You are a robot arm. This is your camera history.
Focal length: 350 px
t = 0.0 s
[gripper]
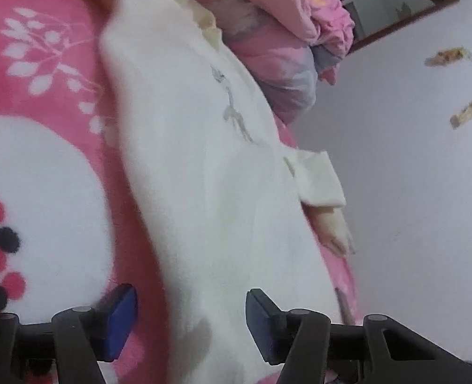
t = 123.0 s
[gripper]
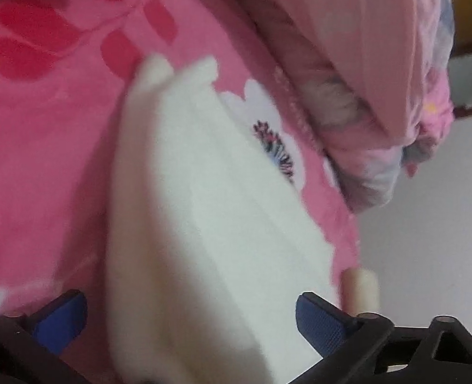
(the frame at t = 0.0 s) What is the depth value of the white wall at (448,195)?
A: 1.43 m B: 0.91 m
A
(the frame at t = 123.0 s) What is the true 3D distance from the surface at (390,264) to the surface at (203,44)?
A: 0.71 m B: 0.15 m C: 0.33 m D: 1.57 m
D
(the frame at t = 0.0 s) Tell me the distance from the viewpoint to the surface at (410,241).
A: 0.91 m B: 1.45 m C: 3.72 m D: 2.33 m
B
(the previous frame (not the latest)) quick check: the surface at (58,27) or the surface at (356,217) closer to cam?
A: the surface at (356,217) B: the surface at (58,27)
B
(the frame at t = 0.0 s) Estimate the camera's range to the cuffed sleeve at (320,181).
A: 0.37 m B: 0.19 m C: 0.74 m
C
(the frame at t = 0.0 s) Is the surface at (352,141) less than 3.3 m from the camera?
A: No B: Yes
B
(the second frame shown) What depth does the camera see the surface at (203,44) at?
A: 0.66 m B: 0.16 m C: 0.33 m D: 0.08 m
C
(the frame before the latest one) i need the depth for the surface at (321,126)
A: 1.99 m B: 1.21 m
A
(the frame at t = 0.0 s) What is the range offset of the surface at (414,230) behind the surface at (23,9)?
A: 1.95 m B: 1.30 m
B
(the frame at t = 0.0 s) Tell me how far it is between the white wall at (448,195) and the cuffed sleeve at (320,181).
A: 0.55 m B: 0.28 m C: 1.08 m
C
